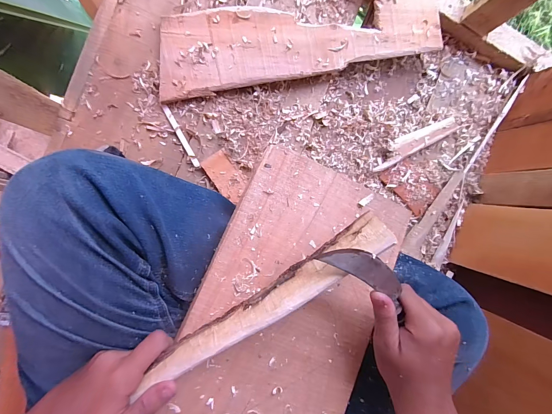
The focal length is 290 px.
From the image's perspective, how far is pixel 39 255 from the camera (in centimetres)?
23.1

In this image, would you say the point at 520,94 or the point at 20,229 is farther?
the point at 520,94

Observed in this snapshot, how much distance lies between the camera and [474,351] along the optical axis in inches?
13.41

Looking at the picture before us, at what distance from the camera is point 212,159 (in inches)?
18.33

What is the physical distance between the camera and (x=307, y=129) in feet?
1.617

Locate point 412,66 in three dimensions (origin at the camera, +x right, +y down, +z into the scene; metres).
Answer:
(0.248, -0.257, 0.526)

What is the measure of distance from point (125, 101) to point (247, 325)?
39.4 cm

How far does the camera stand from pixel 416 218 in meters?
0.524

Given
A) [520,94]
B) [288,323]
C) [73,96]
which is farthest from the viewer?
[520,94]

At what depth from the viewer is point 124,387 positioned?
0.242 m

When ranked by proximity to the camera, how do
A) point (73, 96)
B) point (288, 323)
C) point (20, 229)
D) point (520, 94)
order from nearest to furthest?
1. point (20, 229)
2. point (288, 323)
3. point (73, 96)
4. point (520, 94)

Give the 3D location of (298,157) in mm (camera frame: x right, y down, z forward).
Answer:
(25, -55, 323)

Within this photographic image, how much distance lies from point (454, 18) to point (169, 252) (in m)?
0.591

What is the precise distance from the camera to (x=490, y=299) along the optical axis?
1.533 feet

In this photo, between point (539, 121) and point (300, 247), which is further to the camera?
point (539, 121)

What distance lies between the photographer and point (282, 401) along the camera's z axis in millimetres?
301

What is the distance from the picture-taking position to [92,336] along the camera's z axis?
0.852ft

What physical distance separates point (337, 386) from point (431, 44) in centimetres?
53.9

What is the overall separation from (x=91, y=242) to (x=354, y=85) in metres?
0.466

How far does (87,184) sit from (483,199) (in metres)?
0.615

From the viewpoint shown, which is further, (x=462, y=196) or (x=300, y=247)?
(x=462, y=196)

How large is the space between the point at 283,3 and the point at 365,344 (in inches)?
20.69

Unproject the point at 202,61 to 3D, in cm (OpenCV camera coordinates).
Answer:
(-11.4, -22.5, 44.4)
